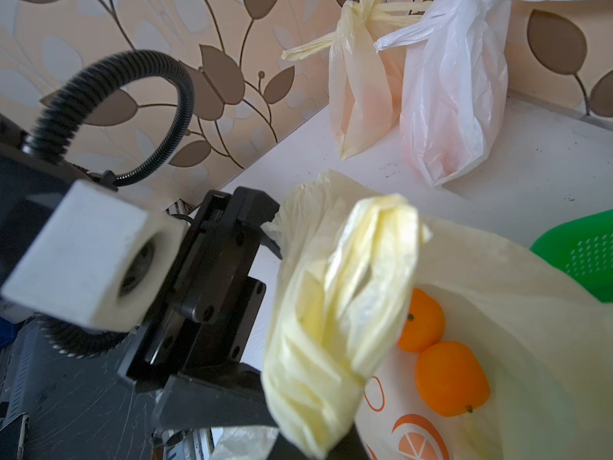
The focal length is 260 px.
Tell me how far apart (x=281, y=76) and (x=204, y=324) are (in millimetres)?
699

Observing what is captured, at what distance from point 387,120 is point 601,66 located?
1.060 feet

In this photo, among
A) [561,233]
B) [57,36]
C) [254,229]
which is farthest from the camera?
[57,36]

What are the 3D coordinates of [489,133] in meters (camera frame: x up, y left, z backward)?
(0.132, -0.269, -0.367)

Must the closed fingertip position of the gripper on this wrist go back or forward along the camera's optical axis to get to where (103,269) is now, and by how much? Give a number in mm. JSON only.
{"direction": "back", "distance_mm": 25}

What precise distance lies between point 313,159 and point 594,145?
484 millimetres

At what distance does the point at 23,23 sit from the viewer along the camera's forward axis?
44.9cm

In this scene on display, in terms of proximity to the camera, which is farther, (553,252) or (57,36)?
(57,36)

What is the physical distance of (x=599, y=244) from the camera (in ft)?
0.86

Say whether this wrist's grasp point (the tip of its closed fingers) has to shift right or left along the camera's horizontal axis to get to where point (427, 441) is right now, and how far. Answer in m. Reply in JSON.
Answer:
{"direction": "right", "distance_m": 0.120}

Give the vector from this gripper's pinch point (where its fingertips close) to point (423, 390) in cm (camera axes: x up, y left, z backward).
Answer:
(-10.6, -11.9, -17.1)

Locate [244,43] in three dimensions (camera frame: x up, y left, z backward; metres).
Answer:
(0.410, 0.145, -0.604)

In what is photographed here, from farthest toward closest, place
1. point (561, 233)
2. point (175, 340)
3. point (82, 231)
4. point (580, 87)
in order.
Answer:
point (580, 87) > point (561, 233) > point (175, 340) > point (82, 231)

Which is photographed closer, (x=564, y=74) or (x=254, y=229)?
(x=254, y=229)

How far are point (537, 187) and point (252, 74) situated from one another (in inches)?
25.09

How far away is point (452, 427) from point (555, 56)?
551 millimetres

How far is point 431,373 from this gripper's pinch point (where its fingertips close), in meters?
0.23

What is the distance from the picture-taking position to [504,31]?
0.36m

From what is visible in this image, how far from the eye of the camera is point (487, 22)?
0.34m

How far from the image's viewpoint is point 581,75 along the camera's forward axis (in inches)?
15.62

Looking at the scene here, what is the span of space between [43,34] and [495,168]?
821 millimetres

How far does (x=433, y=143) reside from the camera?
0.38 m

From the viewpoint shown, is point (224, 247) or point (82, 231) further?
point (224, 247)

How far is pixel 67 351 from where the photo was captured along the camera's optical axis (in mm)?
95

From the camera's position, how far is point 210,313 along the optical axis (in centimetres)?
12.5

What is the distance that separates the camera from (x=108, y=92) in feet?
0.26

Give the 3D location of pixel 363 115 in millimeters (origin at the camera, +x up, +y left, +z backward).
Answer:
(217, -117, -515)
